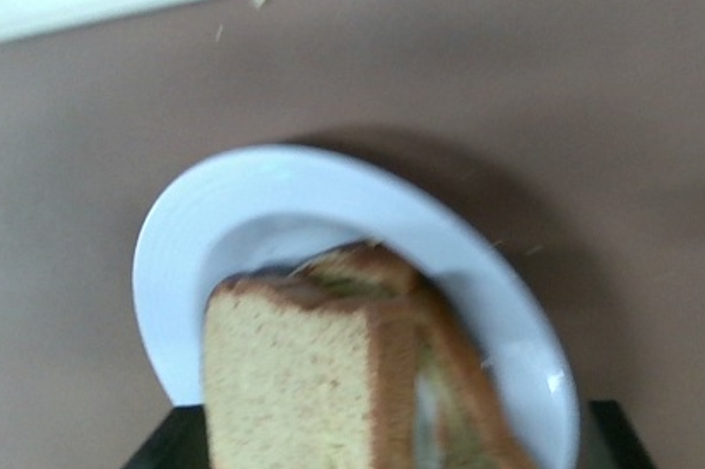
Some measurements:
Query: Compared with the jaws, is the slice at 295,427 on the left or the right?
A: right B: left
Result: B: left
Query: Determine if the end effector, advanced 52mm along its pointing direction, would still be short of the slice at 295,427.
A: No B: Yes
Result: B: Yes
